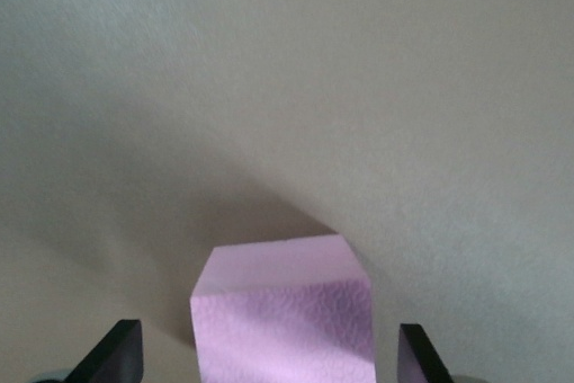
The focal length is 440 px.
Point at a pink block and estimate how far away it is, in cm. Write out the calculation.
Location: (284, 309)
Edges: (197, 353), (371, 334)
Size in the image = sqrt((371 - 197)^2 + (353 - 334)^2) = 175 px
Physical size: about 5.8 cm
Distance from the camera = focal length * physical size / size in the image = 440 * 5.8 / 175 = 14.6 cm
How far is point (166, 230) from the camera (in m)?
0.201
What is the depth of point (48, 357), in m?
0.205
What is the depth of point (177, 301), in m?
0.206
